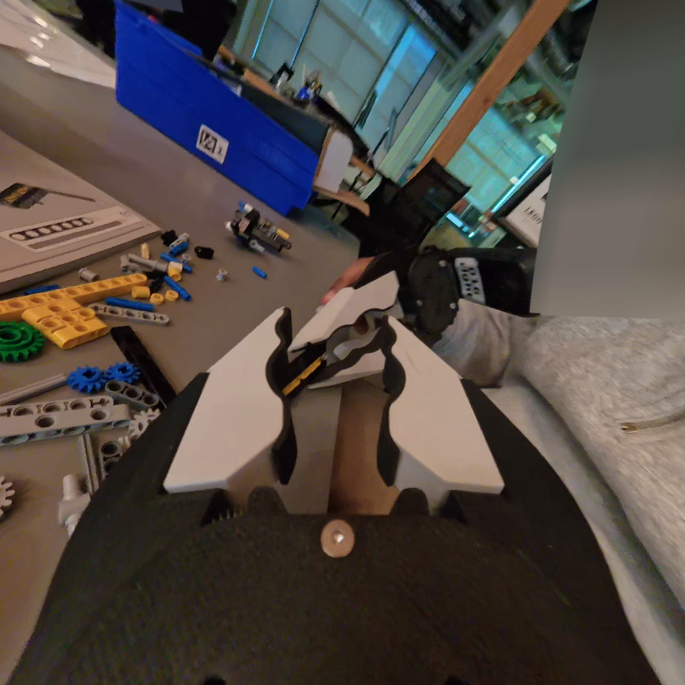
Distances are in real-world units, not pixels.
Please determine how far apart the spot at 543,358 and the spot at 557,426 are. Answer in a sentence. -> The estimated distance from the spot at 557,426 to the spot at 543,358 is 6.6 centimetres.
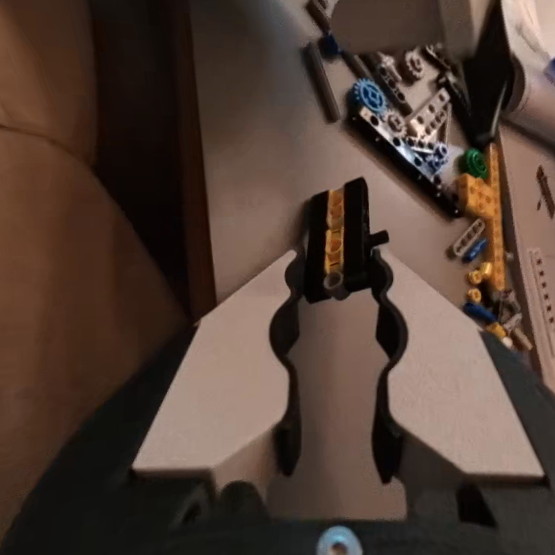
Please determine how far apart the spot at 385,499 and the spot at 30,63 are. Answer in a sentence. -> The estimated distance from the spot at 30,63 to the spot at 385,499 is 21.0 centimetres.
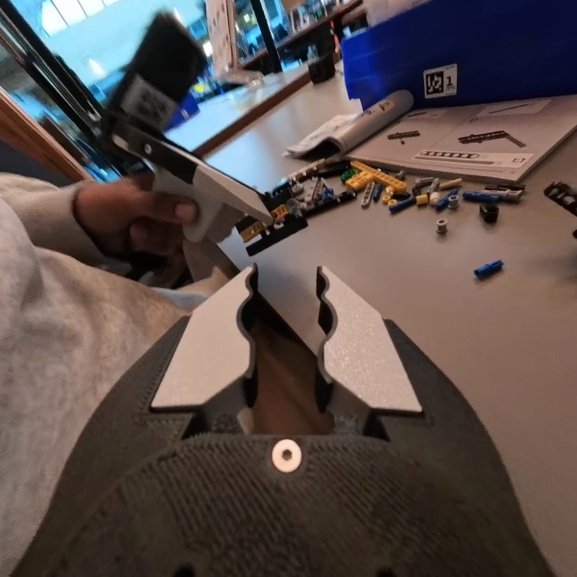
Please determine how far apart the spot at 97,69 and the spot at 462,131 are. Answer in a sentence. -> The estimated distance from the spot at 462,131 to the spot at 97,69 is 626.2 centimetres.
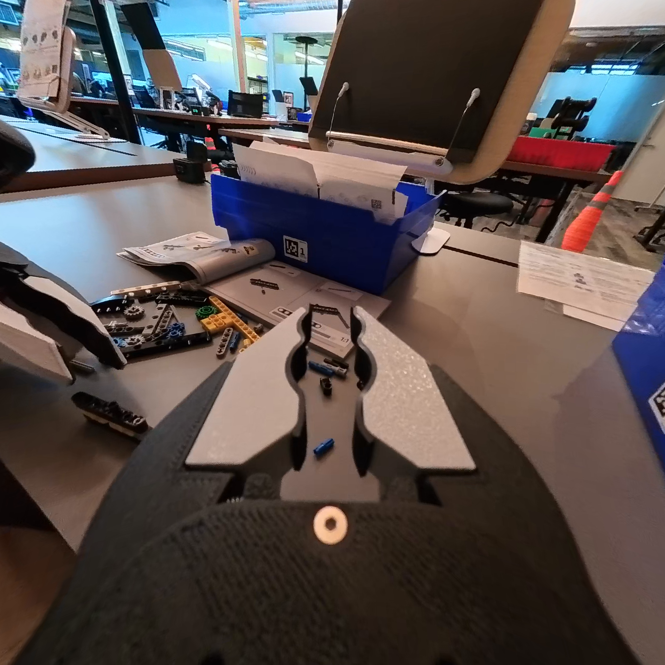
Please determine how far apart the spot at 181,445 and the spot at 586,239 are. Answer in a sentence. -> The estimated distance from the spot at 586,239 to the spot at 181,445 is 316.1 centimetres.
